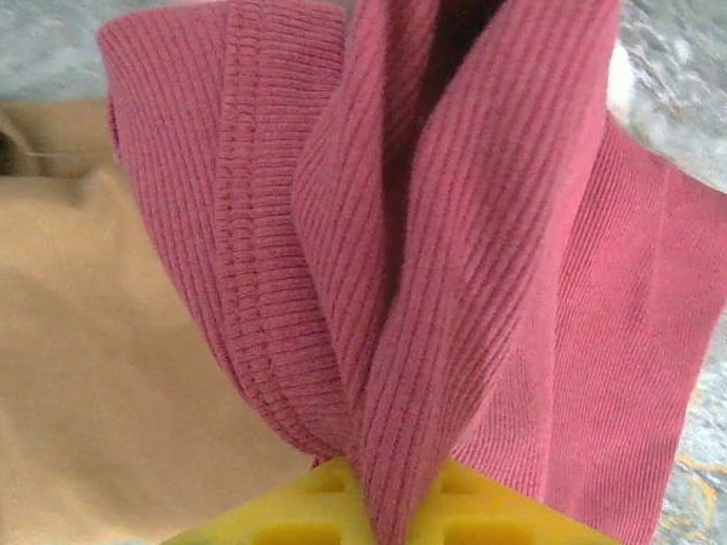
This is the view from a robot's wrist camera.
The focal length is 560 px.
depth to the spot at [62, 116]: 23.9 cm
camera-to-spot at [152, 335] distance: 21.3 cm
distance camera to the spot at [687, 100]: 22.1 cm
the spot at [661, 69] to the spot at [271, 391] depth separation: 13.2 cm
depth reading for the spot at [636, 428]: 20.2 cm
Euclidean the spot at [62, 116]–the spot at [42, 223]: 5.7 cm
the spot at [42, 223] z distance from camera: 20.9 cm
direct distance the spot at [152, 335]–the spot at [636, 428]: 18.4 cm
